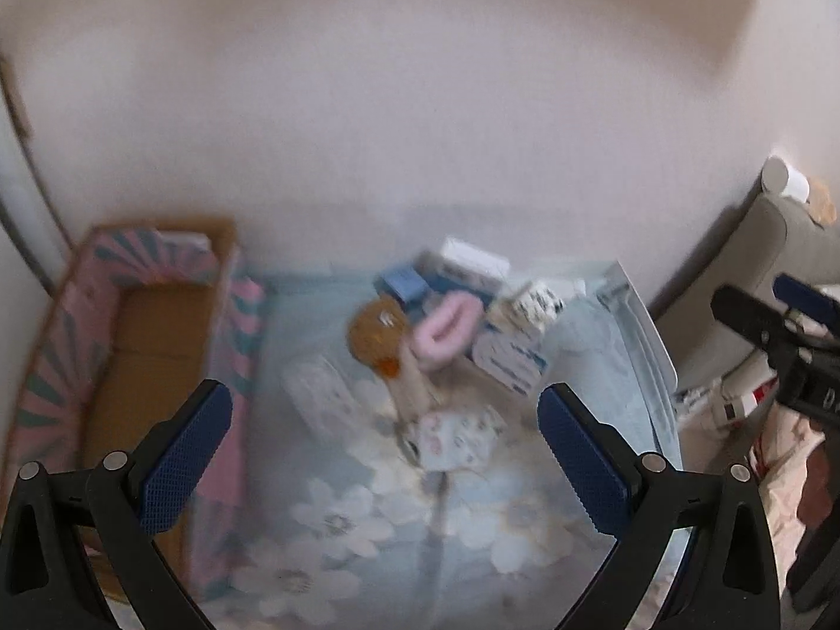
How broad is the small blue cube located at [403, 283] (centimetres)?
5 cm

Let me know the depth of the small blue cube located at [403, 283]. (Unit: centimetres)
39 cm

